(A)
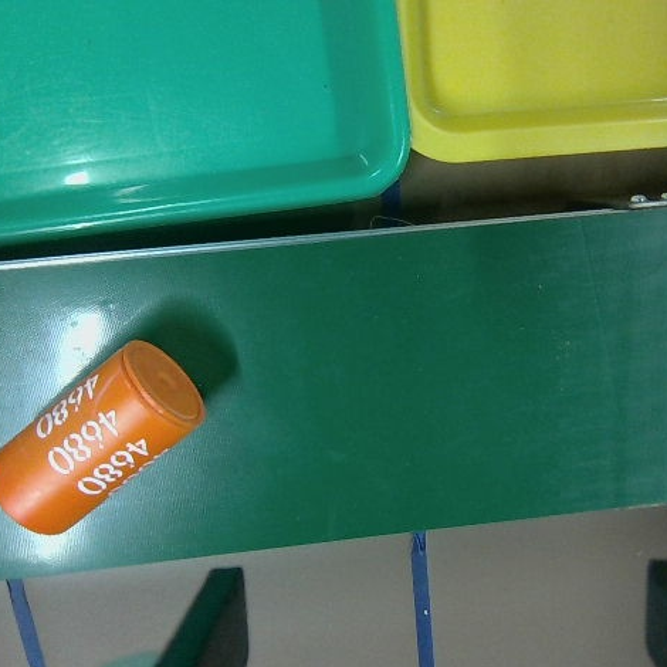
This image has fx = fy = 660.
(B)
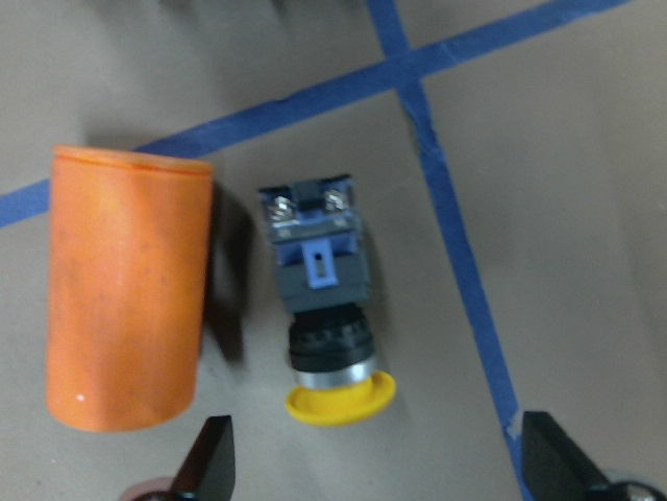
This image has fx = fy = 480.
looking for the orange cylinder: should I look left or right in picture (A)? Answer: Left.
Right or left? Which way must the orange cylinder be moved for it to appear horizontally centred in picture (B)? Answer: Right.
